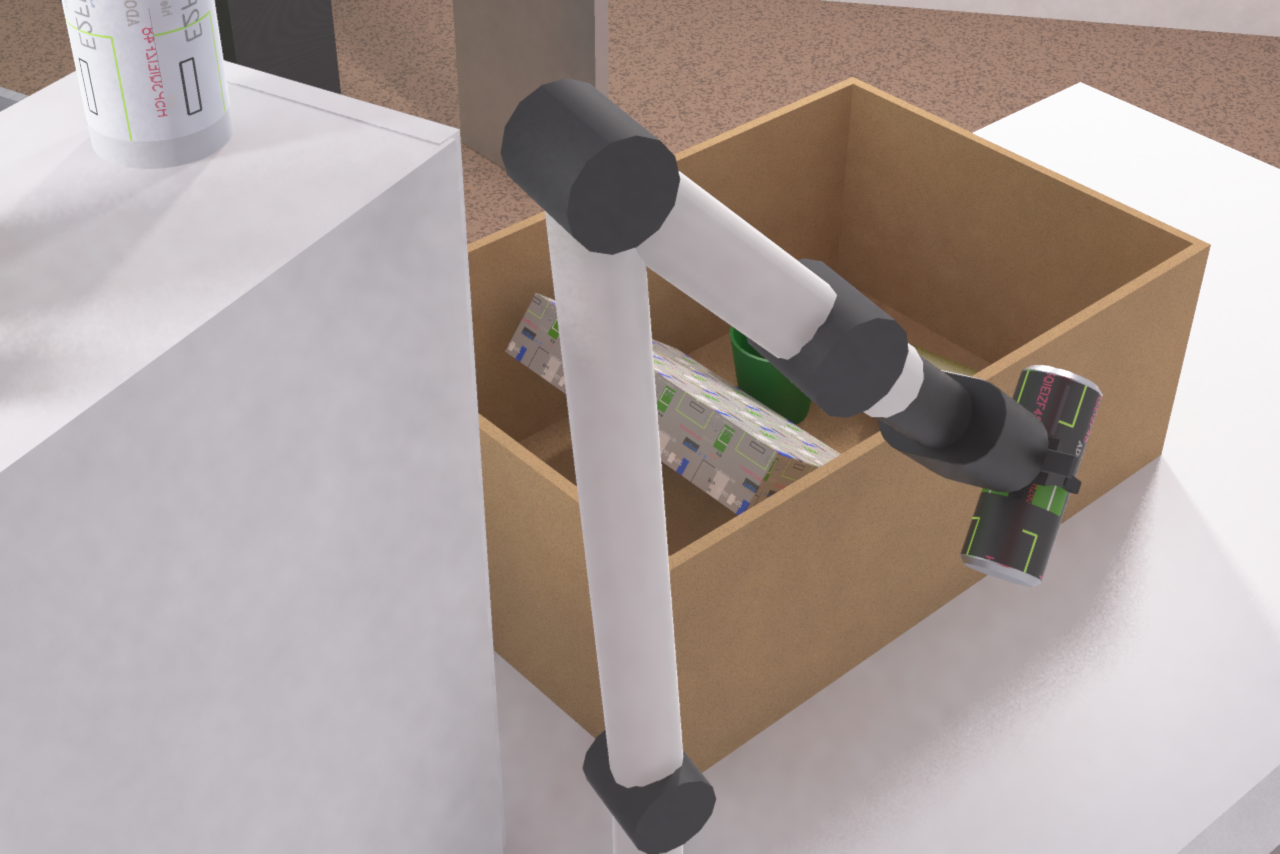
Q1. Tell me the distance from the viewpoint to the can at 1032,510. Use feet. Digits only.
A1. 3.6

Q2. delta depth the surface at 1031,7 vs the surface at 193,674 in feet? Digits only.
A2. 11.7

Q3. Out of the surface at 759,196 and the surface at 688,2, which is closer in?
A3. surface at 759,196

